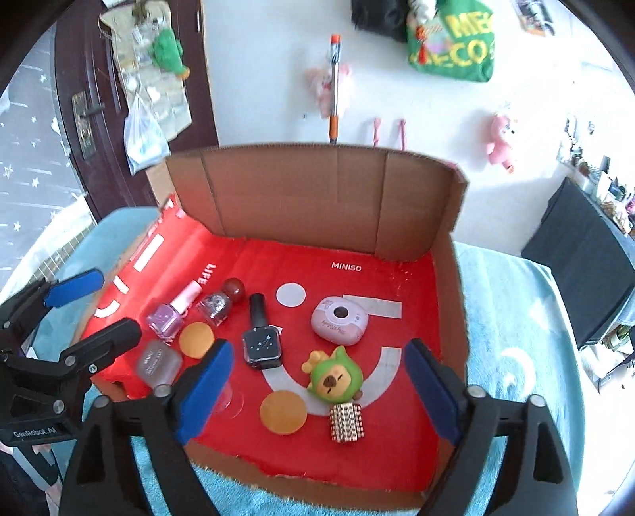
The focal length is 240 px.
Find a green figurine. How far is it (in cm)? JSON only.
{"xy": [336, 377], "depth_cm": 17.0}
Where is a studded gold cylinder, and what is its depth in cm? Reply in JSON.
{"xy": [347, 429], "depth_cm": 15.1}
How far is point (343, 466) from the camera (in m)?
0.146
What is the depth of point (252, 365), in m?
0.196
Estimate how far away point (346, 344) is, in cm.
21.1
